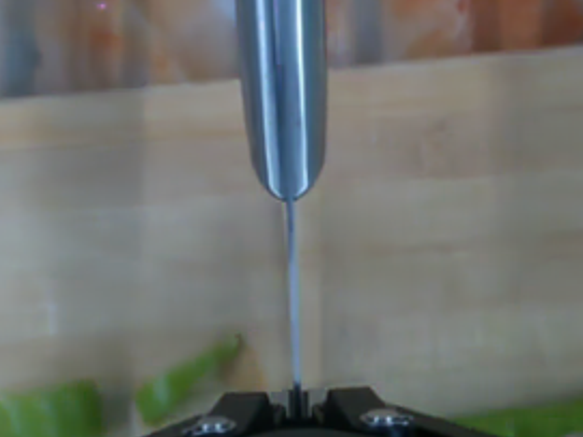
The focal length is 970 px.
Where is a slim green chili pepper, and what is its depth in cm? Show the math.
Pixel: (166, 390)
Edges: (138, 411), (242, 342)
Span in the image = √((242 − 138)² + (411 − 342)²) = 125 px
Physical span ≈ 3.8 cm
Depth = focal length × physical span / span in the image = 970 × 3.8 / 125 = 29.5 cm
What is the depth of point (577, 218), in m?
0.30
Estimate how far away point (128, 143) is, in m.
0.31
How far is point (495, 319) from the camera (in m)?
0.30
